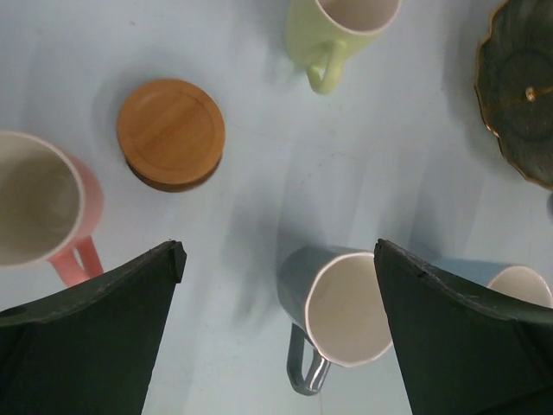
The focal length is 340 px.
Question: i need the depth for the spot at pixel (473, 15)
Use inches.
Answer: It's about 16.4 inches away.

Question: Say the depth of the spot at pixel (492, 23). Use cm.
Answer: 37.9 centimeters, roughly.

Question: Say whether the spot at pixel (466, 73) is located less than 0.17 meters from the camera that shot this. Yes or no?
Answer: No

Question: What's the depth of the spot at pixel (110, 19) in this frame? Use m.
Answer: The depth is 0.306 meters.

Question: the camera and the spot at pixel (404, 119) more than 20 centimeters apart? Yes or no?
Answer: Yes

